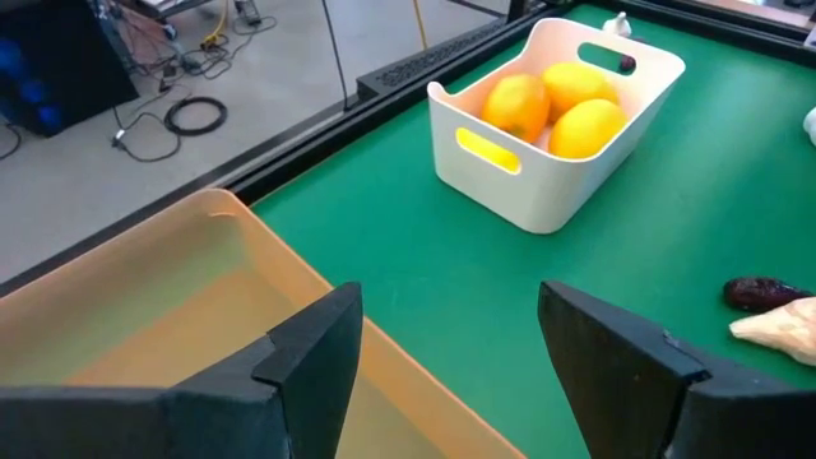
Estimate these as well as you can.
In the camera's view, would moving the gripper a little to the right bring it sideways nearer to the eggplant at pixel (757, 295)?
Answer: yes
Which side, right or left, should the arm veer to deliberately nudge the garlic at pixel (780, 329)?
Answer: right
